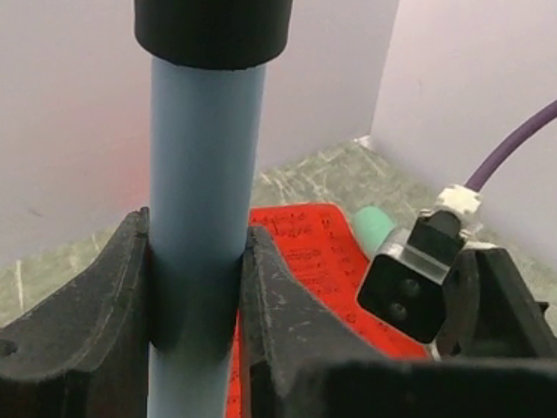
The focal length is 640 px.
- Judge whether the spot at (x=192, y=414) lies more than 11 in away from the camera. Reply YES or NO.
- NO
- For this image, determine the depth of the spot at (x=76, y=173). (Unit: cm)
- about 61.8 cm
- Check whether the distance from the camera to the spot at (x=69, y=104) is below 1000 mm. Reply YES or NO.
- YES
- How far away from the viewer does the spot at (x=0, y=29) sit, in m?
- about 0.487 m
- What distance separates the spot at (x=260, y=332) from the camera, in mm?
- about 89 mm
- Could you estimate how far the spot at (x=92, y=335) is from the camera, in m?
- about 0.083 m
